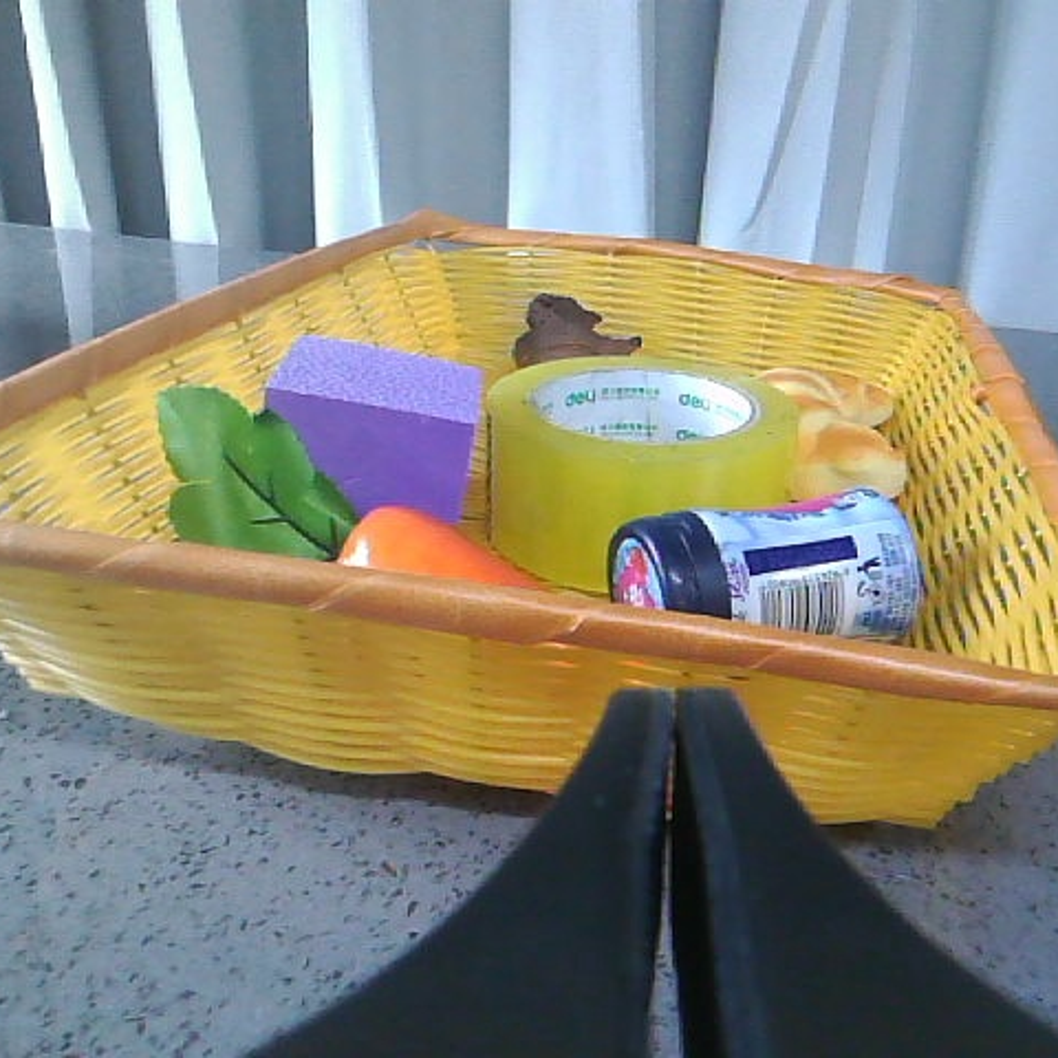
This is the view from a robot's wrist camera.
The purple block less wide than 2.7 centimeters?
No.
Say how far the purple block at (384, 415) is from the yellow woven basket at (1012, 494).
The distance is about 18.9 centimeters.
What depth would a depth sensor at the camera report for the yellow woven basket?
About 32.9 centimeters from the camera.
